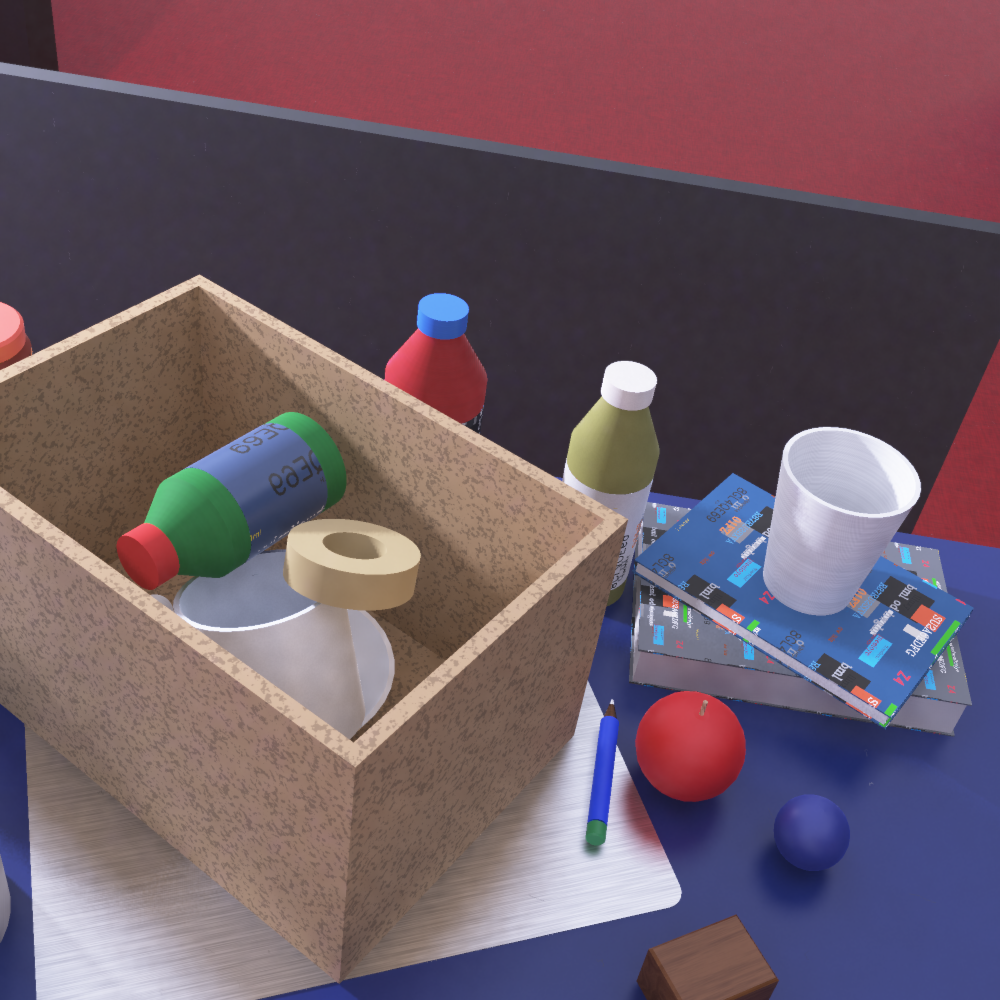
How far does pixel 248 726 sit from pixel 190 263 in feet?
2.302

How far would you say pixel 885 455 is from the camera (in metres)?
0.765

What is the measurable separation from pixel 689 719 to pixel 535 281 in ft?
1.758

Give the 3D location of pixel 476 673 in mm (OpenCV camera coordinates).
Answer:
(-10, 76, 559)

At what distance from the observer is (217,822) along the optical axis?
606mm

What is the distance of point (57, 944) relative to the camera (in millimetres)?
609

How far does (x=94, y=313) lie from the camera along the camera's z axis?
1192mm

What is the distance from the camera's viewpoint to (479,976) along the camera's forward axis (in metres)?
0.623

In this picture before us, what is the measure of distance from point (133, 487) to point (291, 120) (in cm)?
40.9

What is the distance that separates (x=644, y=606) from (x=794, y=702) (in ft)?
0.350

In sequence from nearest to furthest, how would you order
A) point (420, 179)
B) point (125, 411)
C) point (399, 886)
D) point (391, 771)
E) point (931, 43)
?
1. point (391, 771)
2. point (399, 886)
3. point (125, 411)
4. point (420, 179)
5. point (931, 43)

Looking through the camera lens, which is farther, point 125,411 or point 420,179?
point 420,179

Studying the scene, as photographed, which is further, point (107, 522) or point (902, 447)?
point (902, 447)

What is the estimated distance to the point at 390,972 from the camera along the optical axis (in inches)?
24.38

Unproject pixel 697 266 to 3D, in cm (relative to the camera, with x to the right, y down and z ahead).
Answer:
(16.9, -19.9, 109.4)

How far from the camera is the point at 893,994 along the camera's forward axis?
25.29 inches

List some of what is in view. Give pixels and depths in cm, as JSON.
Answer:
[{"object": "cup", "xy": [824, 535], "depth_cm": 72.9}, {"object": "ball", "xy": [811, 832], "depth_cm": 66.7}]

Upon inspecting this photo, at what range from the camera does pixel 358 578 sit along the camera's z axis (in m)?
0.602
